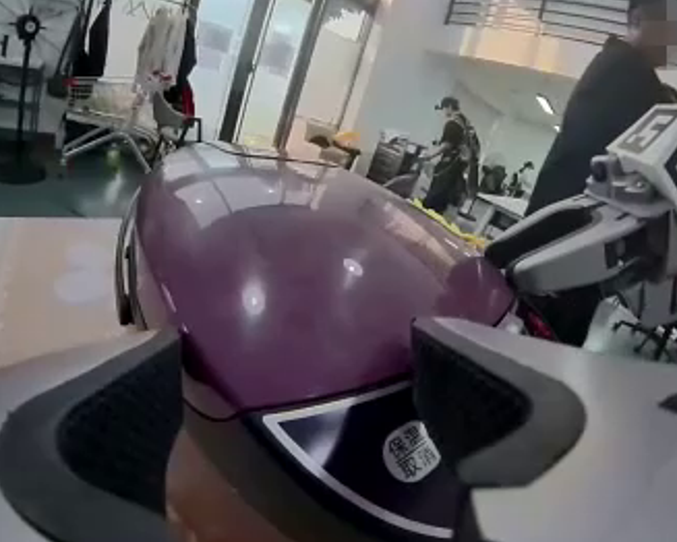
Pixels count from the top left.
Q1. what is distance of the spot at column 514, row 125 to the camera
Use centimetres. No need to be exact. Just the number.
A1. 575

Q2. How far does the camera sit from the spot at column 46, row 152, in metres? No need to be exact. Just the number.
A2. 1.83

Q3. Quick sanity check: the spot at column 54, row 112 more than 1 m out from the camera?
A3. Yes.

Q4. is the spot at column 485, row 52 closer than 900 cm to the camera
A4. Yes.

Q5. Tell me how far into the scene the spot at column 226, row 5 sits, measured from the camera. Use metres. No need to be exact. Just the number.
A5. 2.34

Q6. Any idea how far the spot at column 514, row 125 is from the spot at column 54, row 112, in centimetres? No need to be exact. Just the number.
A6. 762

